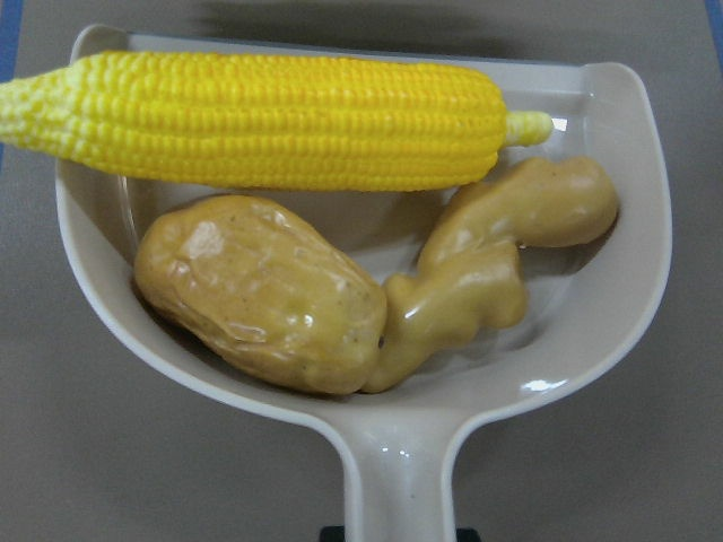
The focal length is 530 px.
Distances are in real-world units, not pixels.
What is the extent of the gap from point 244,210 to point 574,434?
0.18 meters

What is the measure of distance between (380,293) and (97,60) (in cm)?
11.7

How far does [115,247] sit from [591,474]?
223 mm

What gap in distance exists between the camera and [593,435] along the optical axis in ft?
0.80

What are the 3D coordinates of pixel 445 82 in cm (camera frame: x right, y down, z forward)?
(3.0, -6.9, 19.0)

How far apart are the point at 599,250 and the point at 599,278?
0.048 ft

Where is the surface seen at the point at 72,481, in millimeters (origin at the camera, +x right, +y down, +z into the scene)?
(-119, 86, 215)

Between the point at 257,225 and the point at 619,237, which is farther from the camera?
the point at 619,237

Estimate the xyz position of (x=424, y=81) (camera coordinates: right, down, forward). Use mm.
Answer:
(22, -69, 188)

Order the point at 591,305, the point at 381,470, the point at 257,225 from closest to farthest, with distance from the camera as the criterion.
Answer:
the point at 381,470
the point at 257,225
the point at 591,305

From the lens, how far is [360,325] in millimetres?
172

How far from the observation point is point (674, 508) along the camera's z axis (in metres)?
0.24

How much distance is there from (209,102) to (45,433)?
0.511ft

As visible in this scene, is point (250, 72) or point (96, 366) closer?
point (250, 72)

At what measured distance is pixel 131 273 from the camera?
0.19 metres

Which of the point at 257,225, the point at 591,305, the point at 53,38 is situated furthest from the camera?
the point at 53,38

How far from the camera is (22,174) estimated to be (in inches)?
9.63

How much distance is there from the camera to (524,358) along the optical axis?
0.21 meters

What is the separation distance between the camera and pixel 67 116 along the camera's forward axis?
0.16 metres

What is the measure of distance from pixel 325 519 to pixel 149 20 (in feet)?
0.84

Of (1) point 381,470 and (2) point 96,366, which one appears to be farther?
(2) point 96,366

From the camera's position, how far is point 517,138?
210 mm

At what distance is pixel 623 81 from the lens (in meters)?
0.23
